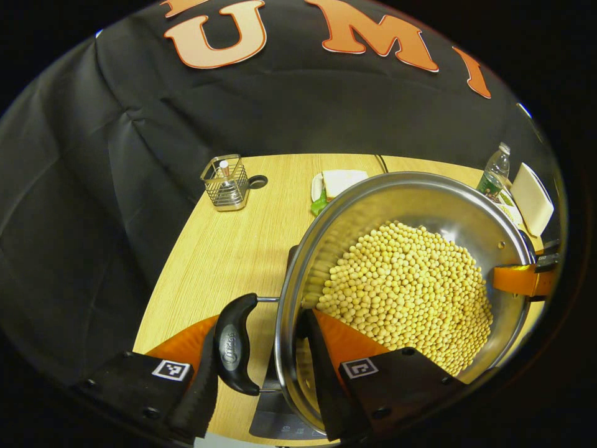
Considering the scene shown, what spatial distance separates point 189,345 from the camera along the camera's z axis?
0.077 meters

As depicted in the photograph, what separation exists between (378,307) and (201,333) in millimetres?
140

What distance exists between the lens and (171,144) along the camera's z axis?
503 millimetres

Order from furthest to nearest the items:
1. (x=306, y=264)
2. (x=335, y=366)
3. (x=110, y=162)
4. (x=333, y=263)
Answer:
(x=110, y=162) → (x=333, y=263) → (x=306, y=264) → (x=335, y=366)

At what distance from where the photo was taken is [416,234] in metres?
0.196

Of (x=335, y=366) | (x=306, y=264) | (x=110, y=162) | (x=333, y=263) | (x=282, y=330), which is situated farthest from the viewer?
(x=110, y=162)

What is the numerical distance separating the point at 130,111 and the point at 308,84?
530 mm

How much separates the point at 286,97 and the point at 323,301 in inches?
19.51

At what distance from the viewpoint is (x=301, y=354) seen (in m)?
0.096

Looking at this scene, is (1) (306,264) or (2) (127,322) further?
(2) (127,322)

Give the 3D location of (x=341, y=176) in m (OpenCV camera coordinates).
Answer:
(0.104, -0.124, 0.445)

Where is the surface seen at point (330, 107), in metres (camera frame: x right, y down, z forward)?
(0.098, -0.337, 0.428)

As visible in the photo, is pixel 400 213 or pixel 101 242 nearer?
pixel 400 213

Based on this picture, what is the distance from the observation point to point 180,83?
323mm

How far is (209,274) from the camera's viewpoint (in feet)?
1.073

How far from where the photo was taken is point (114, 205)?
1.333 ft

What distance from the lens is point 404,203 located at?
0.609ft

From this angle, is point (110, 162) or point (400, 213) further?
point (110, 162)

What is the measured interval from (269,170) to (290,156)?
3.73 inches

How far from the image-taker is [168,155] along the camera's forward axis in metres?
0.541

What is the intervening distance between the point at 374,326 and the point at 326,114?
523mm

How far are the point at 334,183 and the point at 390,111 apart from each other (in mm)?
303

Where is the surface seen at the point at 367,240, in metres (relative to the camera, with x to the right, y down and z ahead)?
(0.072, 0.019, 0.196)
